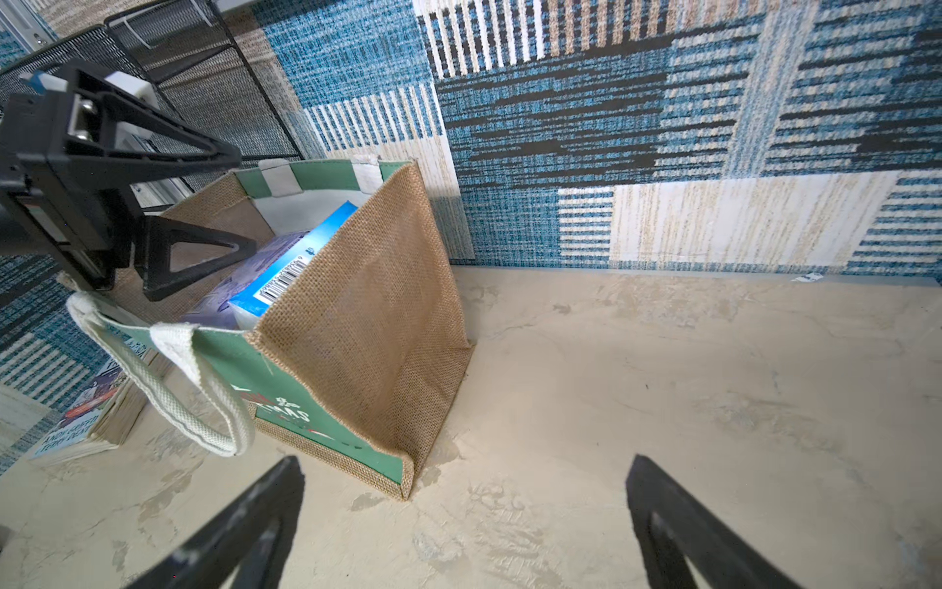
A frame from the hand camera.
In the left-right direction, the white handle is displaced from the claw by 16.8 cm to the left.
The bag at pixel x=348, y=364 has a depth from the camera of 24.2 cm.
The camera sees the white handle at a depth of 18.8 cm.
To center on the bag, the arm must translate left.
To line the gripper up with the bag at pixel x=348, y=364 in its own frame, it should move 8.7 cm to the left and 6.5 cm down.
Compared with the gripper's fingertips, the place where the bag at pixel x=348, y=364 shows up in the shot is higher.
